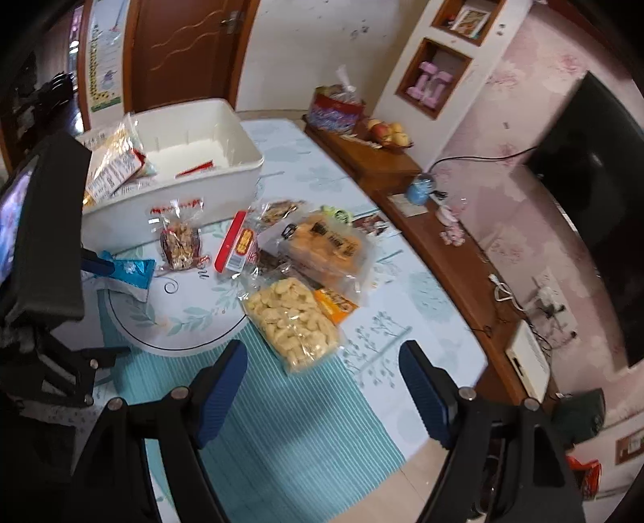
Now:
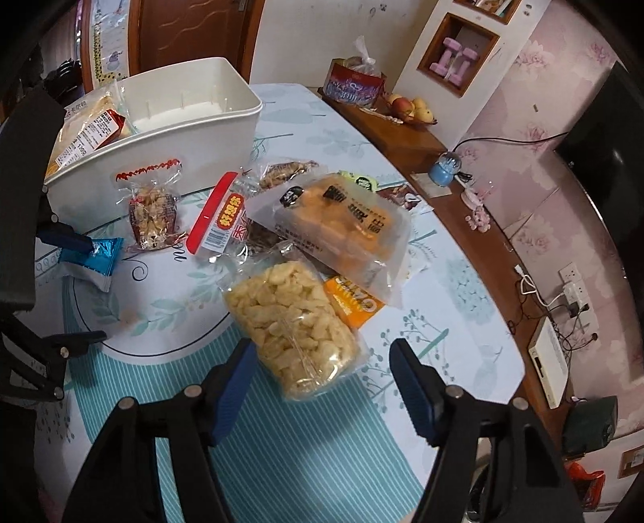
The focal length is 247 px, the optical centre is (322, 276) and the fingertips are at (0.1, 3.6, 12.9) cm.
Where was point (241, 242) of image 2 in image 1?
[253, 264]
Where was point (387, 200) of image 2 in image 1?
[359, 229]
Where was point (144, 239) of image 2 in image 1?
[175, 261]
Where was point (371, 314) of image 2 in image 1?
[347, 313]
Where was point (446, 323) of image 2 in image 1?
[409, 322]
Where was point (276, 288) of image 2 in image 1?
[280, 296]
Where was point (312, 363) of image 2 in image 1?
[308, 346]
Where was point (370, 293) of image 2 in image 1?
[346, 299]
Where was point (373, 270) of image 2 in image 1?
[347, 282]
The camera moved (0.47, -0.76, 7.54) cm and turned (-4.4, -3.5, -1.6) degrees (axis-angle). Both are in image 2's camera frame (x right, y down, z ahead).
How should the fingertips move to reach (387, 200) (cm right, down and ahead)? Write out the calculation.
Match in image 1: (359, 229)
Lens distortion: too large to triangulate
Depth ≈ 20.6 cm
Right of the camera ≈ 5.7 cm
Down from the camera ≈ -6.7 cm
Offset = (right, down, depth) - fingertips = (5.7, -6.7, 20.6) - (0.1, 3.6, 12.9) = (5.6, -10.3, 7.7) cm
Between the fingers? no
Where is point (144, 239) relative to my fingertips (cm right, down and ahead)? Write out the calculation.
Match in image 1: (175, 261)
Lens distortion: too large to triangulate
Depth ≈ 16.4 cm
Right of the camera ≈ -14.8 cm
Down from the camera ≈ -3.0 cm
Offset = (right, down, depth) - fingertips = (-14.8, -3.0, 16.4) - (0.1, 3.6, 12.9) = (-14.9, -6.6, 3.5) cm
Between the fingers? no
